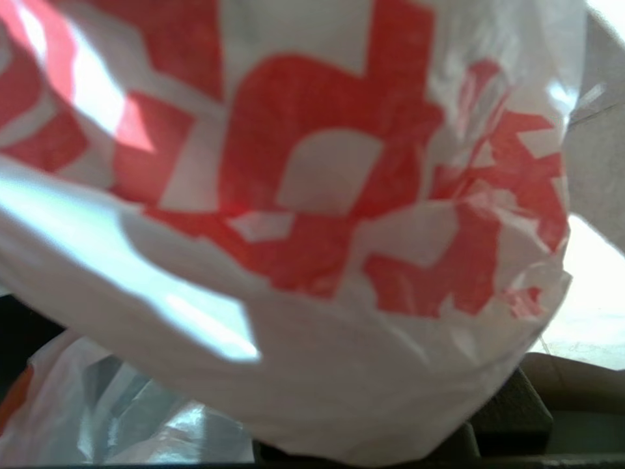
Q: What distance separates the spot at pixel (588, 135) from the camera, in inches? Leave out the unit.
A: 11.7
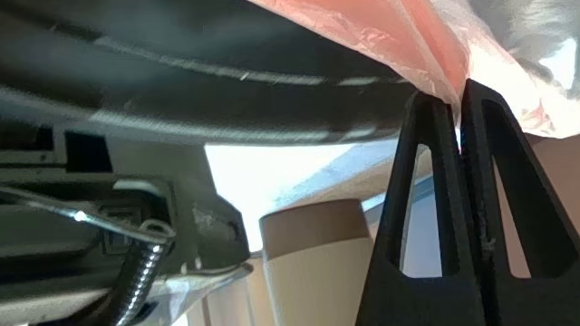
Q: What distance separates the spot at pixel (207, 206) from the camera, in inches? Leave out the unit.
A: 20.5
